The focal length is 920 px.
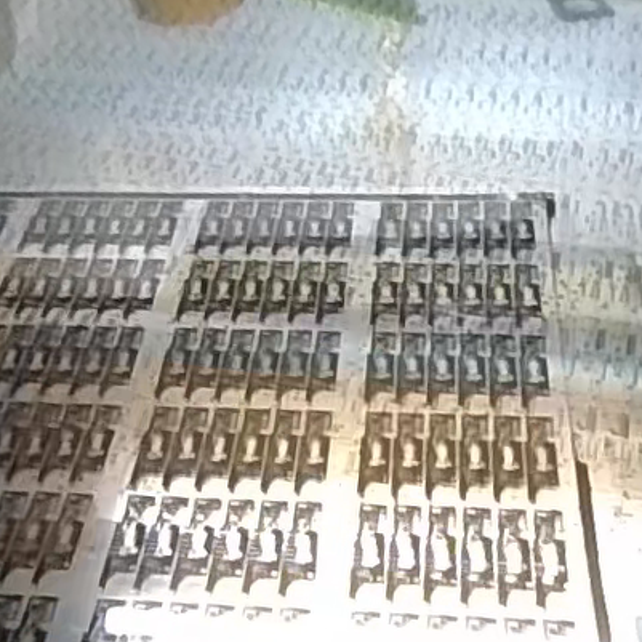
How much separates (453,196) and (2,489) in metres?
0.251

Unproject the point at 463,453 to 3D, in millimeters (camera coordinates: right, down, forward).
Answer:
(56, 52, 359)

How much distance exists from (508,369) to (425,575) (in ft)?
0.334

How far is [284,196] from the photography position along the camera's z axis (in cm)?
47.3

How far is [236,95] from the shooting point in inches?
21.14

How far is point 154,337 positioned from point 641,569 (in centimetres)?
22.3

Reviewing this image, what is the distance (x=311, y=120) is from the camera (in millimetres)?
516

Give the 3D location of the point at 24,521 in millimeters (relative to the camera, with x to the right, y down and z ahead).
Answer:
(-111, 75, 352)

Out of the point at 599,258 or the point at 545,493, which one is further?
the point at 599,258

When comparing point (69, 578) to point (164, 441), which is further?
point (164, 441)

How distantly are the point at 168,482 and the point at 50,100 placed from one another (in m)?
0.291

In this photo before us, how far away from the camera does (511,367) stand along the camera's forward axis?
0.386 meters

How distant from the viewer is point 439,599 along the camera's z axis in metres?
0.317

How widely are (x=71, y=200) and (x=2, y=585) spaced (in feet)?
0.705

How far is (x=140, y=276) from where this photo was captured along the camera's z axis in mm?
440

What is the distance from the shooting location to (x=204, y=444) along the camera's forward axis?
372mm

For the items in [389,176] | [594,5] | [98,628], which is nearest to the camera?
[98,628]

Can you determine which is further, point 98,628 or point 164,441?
point 164,441

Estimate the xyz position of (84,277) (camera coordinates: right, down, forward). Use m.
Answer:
(-0.113, -0.021, 0.441)

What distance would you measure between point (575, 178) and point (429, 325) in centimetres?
12.7

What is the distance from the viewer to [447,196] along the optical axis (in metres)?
0.462

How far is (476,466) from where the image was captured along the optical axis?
35.5cm

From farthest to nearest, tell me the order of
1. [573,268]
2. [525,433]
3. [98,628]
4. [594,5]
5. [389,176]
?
[594,5], [389,176], [573,268], [525,433], [98,628]
